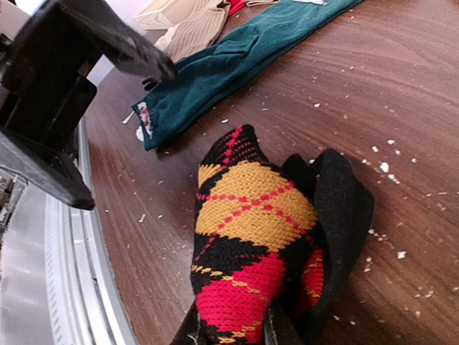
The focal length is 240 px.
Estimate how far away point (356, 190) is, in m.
0.097
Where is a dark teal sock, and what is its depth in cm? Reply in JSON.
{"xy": [212, 73], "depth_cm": 20.5}
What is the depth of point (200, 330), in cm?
6.4
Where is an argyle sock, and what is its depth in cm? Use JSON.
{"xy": [257, 224], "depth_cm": 7.8}
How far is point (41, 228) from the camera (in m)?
0.315
